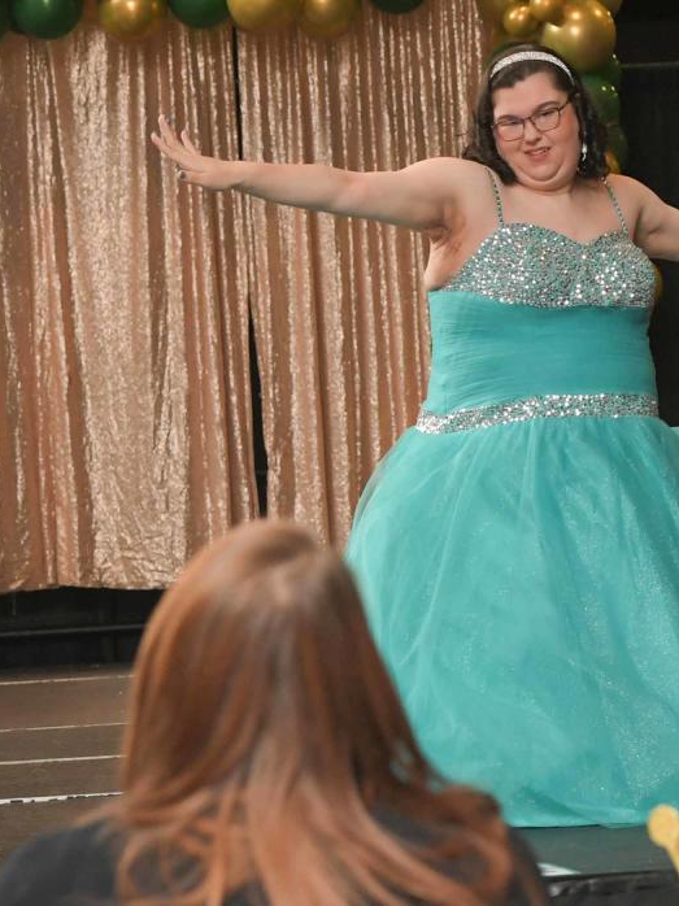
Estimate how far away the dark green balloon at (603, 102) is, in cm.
1118.0
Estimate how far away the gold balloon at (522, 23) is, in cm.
1124.4
